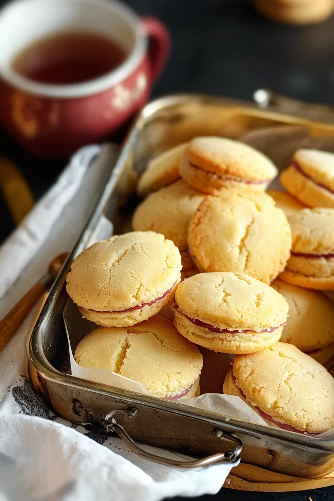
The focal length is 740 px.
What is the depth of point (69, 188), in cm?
44.5
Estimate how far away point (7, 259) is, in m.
0.40
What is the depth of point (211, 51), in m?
0.60
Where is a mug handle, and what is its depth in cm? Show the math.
Pixel: (157, 44)
Endpoints: (154, 17), (156, 79)
Span in the image = √((156 - 154)² + (79 - 17)²) = 62 px
Real span ≈ 4.1 cm
Distance from the camera = focal length · real span / span in the image = 740 · 4.1 / 62 = 48.9 cm
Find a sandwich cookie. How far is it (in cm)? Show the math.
Pixel: (146, 357)
Endpoints: (81, 340), (200, 372)
Span in the image = √((200 - 81)² + (372 - 340)²) = 123 px
Real span ≈ 5.4 cm
Distance from the camera = focal length · real span / span in the image = 740 · 5.4 / 123 = 32.5 cm
